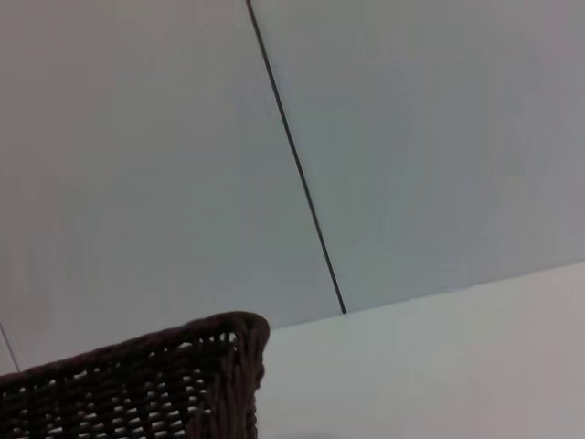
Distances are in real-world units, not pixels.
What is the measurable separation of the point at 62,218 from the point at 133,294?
107mm

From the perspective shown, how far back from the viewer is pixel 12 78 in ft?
1.772

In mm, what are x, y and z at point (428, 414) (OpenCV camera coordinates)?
(85, 128, 368)

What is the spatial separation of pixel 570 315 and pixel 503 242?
0.089 m

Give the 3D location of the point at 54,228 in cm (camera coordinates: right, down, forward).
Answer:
(-25.4, 0.8, 58.1)

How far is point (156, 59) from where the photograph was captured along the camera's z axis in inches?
19.69

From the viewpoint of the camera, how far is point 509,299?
48.2 centimetres

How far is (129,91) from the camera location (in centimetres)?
51.4

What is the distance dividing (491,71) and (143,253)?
37.0 cm

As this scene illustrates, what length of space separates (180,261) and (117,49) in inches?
8.21

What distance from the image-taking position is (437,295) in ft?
1.722

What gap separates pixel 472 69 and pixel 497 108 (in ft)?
0.128

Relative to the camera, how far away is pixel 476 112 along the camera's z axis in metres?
0.473

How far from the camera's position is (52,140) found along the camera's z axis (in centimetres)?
55.2

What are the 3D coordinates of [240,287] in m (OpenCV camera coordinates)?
(-0.058, 0.068, 0.558)

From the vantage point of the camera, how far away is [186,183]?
1.737ft

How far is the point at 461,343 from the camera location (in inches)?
17.30

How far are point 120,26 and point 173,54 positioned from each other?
5.5 cm
